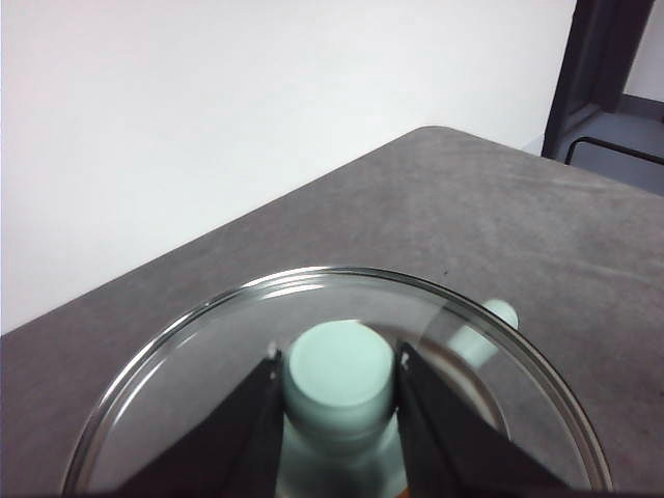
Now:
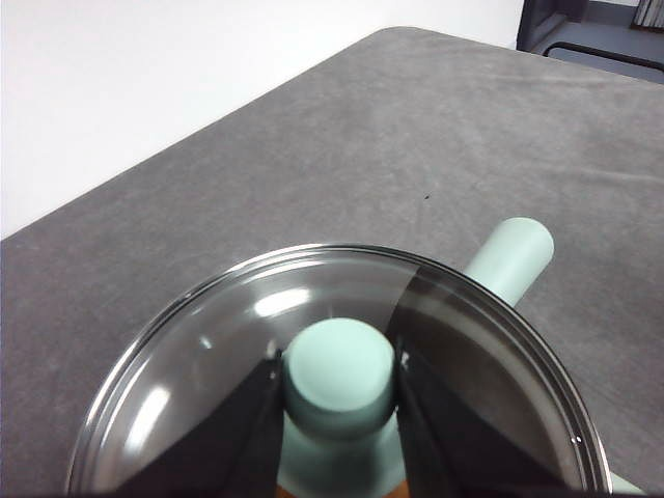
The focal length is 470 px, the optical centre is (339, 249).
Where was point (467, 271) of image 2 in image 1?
[461, 332]
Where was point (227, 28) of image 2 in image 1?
[300, 128]
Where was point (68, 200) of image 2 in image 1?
[167, 250]
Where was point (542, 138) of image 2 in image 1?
[545, 233]
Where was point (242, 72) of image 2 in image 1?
[306, 159]
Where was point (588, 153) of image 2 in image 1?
[582, 248]
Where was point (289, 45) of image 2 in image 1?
[345, 139]
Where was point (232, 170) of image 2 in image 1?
[293, 237]
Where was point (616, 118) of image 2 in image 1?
[610, 221]
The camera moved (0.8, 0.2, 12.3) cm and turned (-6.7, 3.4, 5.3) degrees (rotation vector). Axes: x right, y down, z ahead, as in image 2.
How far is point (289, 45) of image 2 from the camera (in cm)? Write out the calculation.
Match in image 1: (345, 139)
Lens distortion: small
With the camera's turn undone = (345, 139) rotated by (6.7, -3.4, -5.3) degrees = (304, 80)
Shift in y = 80 - 45 = 35 px
Pixels from centre = 80 - 249 = -169 px
Depth = (focal length * move down - pixels from centre * move ahead) / shift = (470 * 0.2 - (-169) * 12.3) / 35 = (94 - (-2078.7)) / 35 = 2172.7 / 35 = 62.1 cm
